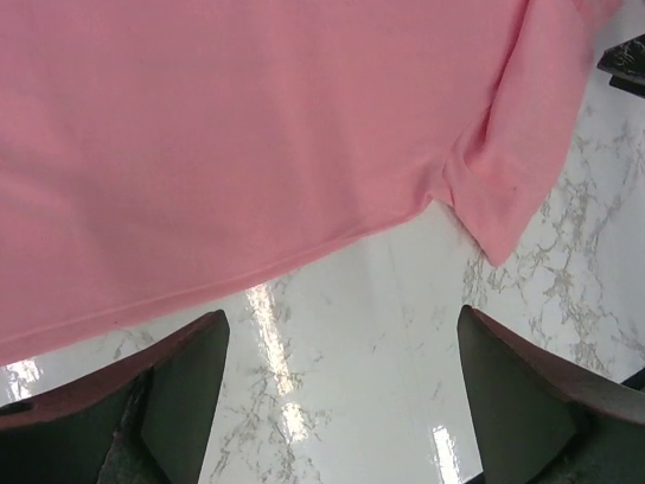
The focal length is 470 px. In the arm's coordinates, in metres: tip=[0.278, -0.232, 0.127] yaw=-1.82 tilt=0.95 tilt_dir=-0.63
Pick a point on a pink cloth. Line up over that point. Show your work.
Pink cloth: at (177, 139)
Going straight down, the gripper lands at: (246, 293)
Error right in the image ≈ -0.035 m
Error up in the image ≈ 0.078 m
Image right, in the arm's axes = (cos(yaw), sin(yaw)) = (cos(-1.82), sin(-1.82)) = (-0.247, -0.969)
Image up, in the arm's axes = (-sin(yaw), cos(yaw)) = (0.969, -0.247)
Move = error right × image right + error up × image up = -0.035 × (-0.247, -0.969) + 0.078 × (0.969, -0.247) = (0.084, 0.015) m
New position = tip + move = (0.278, -0.232) + (0.084, 0.015) = (0.362, -0.217) m
Length of the move = √(0.084² + 0.015²) = 0.085 m
Lined up to begin with (within 0.02 m)? 0.085 ≥ 0.02, so no
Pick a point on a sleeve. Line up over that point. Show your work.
Sleeve: at (500, 172)
Going straight down, the gripper lands at: (246, 293)
Error right in the image ≈ 0.180 m
Error up in the image ≈ 0.077 m
Image right, in the arm's axes = (cos(yaw), sin(yaw)) = (cos(-1.82), sin(-1.82)) = (-0.247, -0.969)
Image up, in the arm's axes = (-sin(yaw), cos(yaw)) = (0.969, -0.247)
Move = error right × image right + error up × image up = 0.180 × (-0.247, -0.969) + 0.077 × (0.969, -0.247) = (0.030, -0.193) m
New position = tip + move = (0.278, -0.232) + (0.030, -0.193) = (0.308, -0.425) m
Length of the move = √(0.030² + (-0.193)²) = 0.195 m
Lined up to begin with (within 0.02 m)? 0.195 ≥ 0.02, so no
